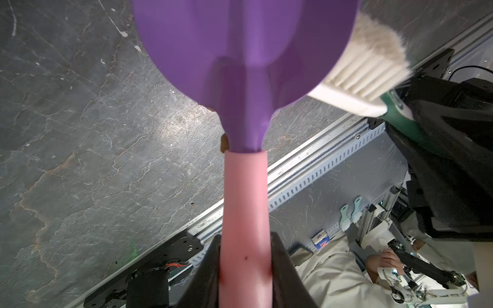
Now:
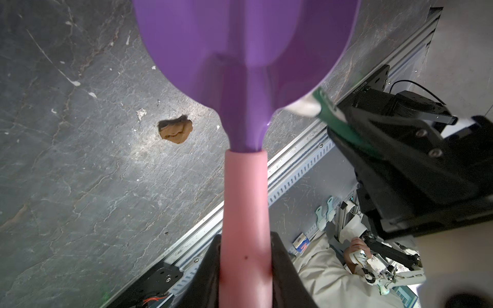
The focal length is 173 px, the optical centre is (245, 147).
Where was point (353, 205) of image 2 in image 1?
[382, 211]
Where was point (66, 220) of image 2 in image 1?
[107, 174]
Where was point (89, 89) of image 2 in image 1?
[135, 42]
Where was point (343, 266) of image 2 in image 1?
[363, 272]
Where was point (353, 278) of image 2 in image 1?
[374, 287]
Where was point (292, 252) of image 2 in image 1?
[310, 248]
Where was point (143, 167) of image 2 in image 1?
[177, 133]
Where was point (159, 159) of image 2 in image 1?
[193, 126]
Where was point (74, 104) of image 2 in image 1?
[121, 56]
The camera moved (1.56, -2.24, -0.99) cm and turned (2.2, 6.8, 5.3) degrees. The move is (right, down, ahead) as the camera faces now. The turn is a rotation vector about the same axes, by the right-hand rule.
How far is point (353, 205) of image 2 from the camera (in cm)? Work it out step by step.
Same point in image 1: (382, 211)
Lens distortion: small
Without the rotation = (382, 211) rotated by (-2.2, -6.8, -5.3) degrees = (358, 202)
Disparity in x = 358 - 353 = 5 px, too small to triangulate
Depth by eye: about 80.1 cm
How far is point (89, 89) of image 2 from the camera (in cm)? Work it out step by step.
Same point in image 1: (135, 42)
Lens distortion: small, but non-square pixels can throw off triangulation
Depth by eye: about 14.6 cm
